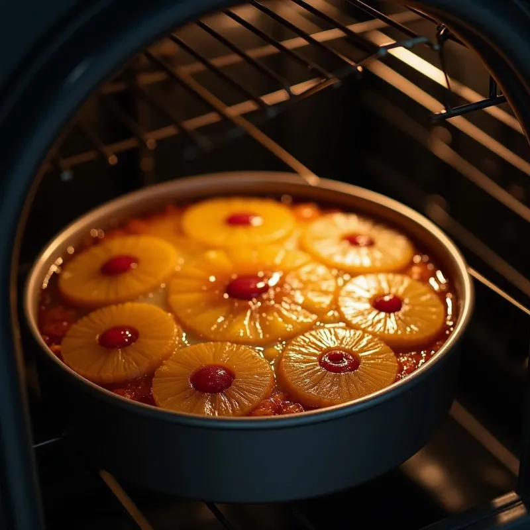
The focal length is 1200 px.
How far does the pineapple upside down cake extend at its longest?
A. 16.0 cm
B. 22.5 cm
B
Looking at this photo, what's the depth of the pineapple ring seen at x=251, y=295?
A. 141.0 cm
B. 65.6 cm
B
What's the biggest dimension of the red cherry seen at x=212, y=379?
2.3 cm.
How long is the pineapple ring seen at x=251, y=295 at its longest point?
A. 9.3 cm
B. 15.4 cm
A
